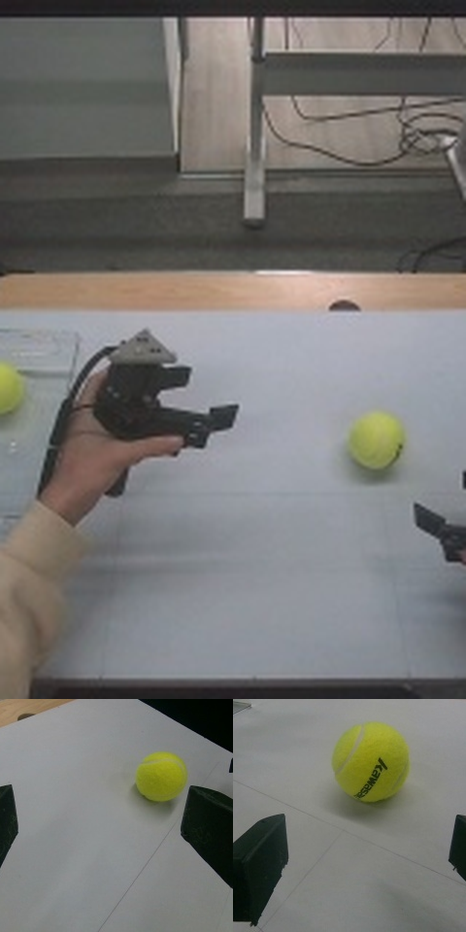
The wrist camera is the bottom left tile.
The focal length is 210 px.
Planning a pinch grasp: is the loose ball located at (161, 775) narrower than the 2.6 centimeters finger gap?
No.
